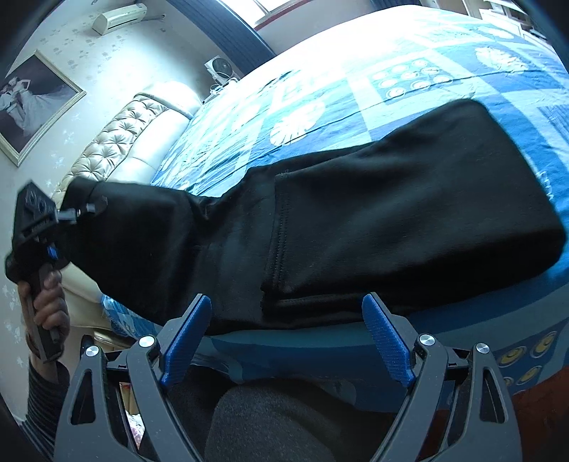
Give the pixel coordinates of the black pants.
373,220
